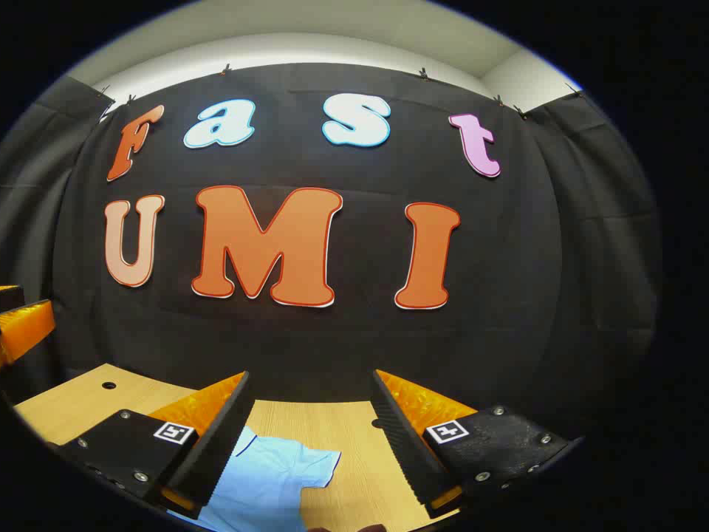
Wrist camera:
Could you check if the table at pixel (308, 421) is closer to the camera than 100 cm? (Y/N) Y.
Is the spot at (210, 123) less than 30 cm out from the lens? (Y/N) N.
Which is at a greater distance from the camera, the spot at (475, 183) or the spot at (202, 269)? The spot at (475, 183).
Which is closer to the camera if you compare the spot at (217, 293) and the spot at (464, 277)? The spot at (217, 293).
